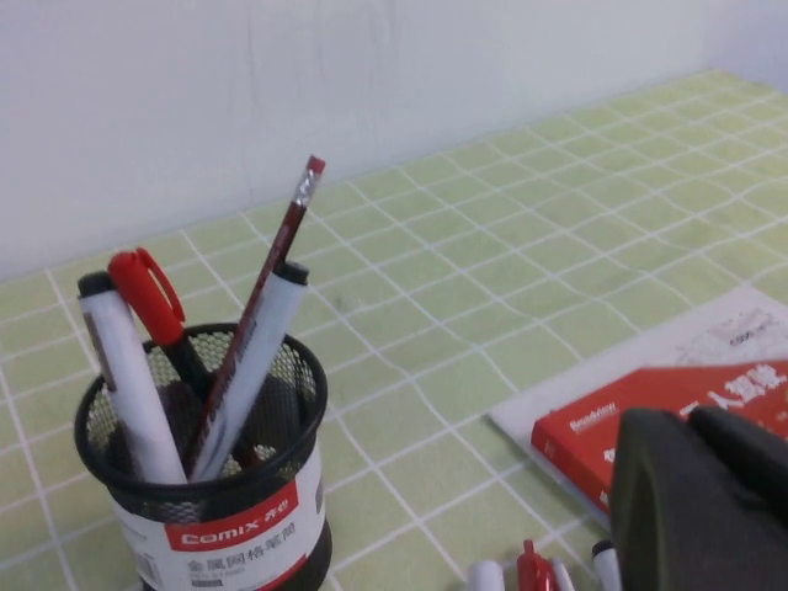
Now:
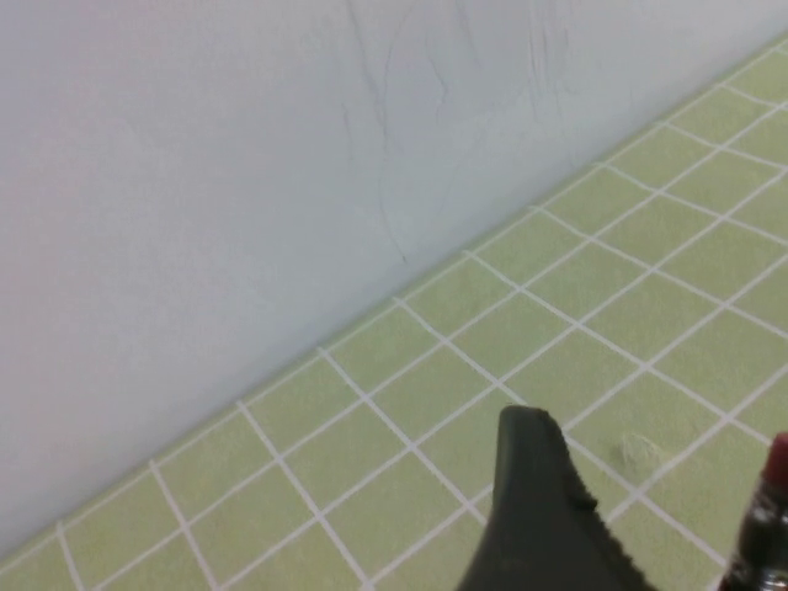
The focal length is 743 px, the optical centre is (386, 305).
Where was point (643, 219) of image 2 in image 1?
[406, 199]
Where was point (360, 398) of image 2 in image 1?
[197, 257]
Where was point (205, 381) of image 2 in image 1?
[94, 227]
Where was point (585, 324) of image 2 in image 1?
[349, 243]
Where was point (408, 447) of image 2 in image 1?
[221, 284]
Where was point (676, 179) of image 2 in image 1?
[434, 182]
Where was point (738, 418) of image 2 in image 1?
[410, 295]
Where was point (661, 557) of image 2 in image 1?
[342, 344]
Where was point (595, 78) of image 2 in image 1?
[402, 109]
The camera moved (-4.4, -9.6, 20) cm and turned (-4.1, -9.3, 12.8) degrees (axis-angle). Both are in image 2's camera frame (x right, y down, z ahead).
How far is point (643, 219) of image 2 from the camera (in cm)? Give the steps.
Match in image 1: (406, 199)
Lens distortion: small
Corrected for the turn = (406, 199) rotated by (4.1, 9.3, -12.8) degrees = (497, 127)
Shift in x = 497 − 643 = -146 px
Pixels from centre = 497 − 386 = 111 px
Depth = (focal length × move right − pixels from centre × move ahead) / shift = (743 × (-4.4) − 111 × 20) / (-146) = (-3269.2 − 2220) / (-146) = -5489.2 / (-146) = 37.6 cm
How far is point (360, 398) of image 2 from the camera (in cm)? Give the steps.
Match in image 1: (197, 257)
Lens distortion: small
Corrected for the turn = (197, 257) rotated by (4.1, 9.3, -12.8) degrees = (308, 235)
Shift in y = 235 − 398 = -163 px
Pixels from centre = 235 − 305 = -70 px
Depth = (focal length × move down − pixels from centre × move ahead) / shift = (743 × (-9.6) − (-70) × 20) / (-163) = (-7132.8 − (-1400)) / (-163) = -5732.8 / (-163) = 35.2 cm
